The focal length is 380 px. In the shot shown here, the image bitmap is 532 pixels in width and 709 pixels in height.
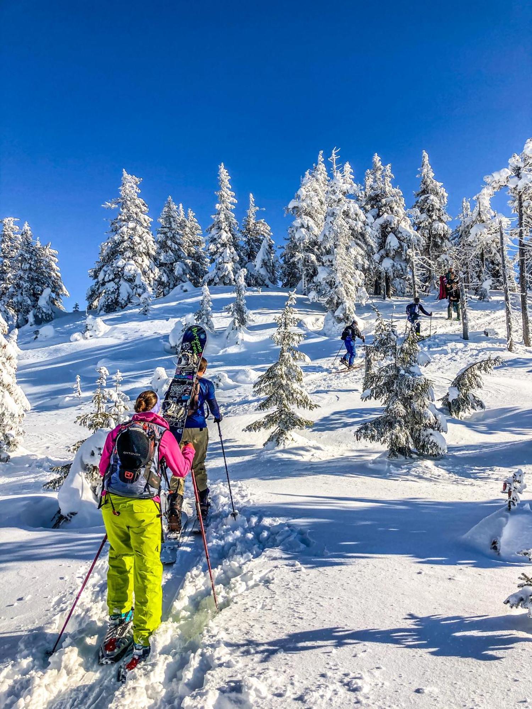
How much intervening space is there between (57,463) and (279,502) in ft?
30.2

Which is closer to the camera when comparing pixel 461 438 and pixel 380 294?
pixel 461 438

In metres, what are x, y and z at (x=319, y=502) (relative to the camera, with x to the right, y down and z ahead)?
(0.84, 2.32, 5.97)

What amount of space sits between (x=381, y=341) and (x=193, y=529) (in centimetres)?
567

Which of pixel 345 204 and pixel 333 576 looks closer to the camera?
pixel 333 576

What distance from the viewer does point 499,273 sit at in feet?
137

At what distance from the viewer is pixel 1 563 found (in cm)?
429

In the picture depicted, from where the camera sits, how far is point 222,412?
46.8 ft

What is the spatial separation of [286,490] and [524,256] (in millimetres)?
21151

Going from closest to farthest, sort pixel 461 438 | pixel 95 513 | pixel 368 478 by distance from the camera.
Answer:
1. pixel 95 513
2. pixel 368 478
3. pixel 461 438

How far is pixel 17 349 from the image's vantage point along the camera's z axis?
56.1ft

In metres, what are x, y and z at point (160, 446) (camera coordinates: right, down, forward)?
(-0.96, 0.85, 3.49)

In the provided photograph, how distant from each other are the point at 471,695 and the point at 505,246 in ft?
78.4

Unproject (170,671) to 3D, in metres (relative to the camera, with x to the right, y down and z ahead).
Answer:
(-0.70, 2.32, 2.78)

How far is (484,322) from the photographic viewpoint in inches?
990

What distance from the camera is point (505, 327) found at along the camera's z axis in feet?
78.2

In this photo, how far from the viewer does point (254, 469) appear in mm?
8539

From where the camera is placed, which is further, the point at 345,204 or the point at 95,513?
the point at 345,204

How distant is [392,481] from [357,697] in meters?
5.37

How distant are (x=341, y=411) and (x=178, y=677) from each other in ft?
33.8

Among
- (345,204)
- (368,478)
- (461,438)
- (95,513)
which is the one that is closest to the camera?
(95,513)

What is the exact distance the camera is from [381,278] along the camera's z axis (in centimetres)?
3809

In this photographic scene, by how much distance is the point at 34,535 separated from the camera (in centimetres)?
502
